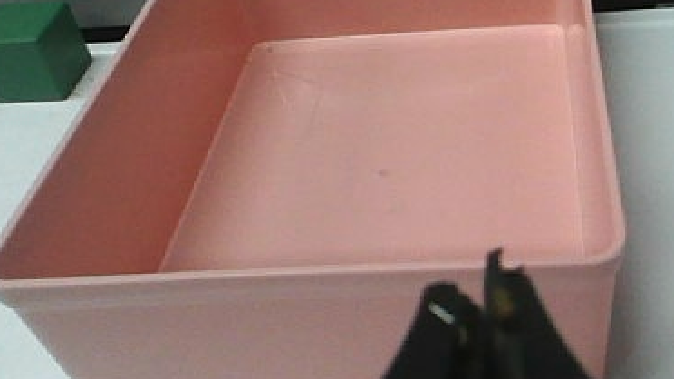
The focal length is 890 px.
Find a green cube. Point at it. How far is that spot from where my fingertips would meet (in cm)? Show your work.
Where the fingertips would meet: at (486, 349), depth ≈ 11.7 cm
Green cube: at (31, 57), depth ≈ 57.9 cm
Forward = object depth - fingertip depth = 57.9 - 11.7 = 46.2 cm
Right of the fingertips ≈ -28.1 cm
Down from the fingertips ≈ -6.2 cm
Distance = sqrt(forward^2 + right^2 + down^2) = sqrt(46.2^2 + (-28.1)^2 + (-6.2)^2) = 54.4 cm
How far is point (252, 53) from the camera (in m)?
0.616
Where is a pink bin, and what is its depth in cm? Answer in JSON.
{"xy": [350, 102], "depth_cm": 56.1}
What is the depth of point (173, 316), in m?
0.338
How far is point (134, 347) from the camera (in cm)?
35.2
